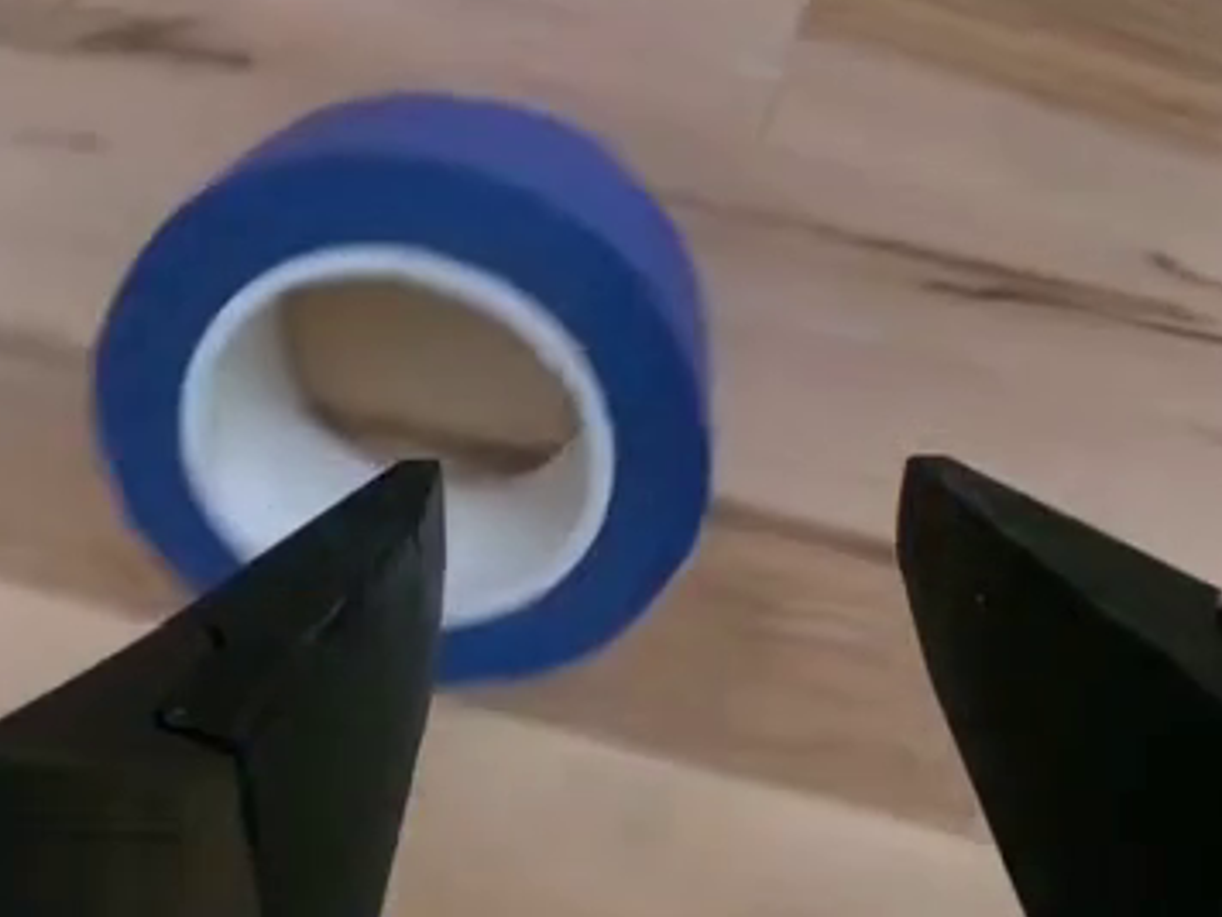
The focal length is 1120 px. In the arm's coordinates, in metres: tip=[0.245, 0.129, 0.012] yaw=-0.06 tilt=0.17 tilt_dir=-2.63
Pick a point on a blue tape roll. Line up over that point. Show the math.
Blue tape roll: pixel (410, 382)
Where the gripper would land: (693, 466)
Gap right in the picture ~ -0.037 m
Gap up in the picture ~ -0.005 m, ignoring height (the point only appears above the landing spot because of the viewpoint)
Picture right, in the arm's axes = (cos(yaw), sin(yaw)) = (cos(-0.06), sin(-0.06)) = (0.998, -0.060)
Picture up, in the arm's axes = (-sin(yaw), cos(yaw)) = (0.060, 0.998)
Move = gap right * picture right + gap up * picture up = -0.037 * (0.998, -0.060) + (-0.005) * (0.060, 0.998) = (-0.037, -0.003) m
Goal = tip + move = (0.245, 0.129) + (-0.037, -0.003) = (0.208, 0.126) m
Length of the move = sqrt((-0.037)**2 + (-0.003)**2) = 0.037 m
Lined up to begin with (within 0.02 m)? 0.037 >= 0.02, so no
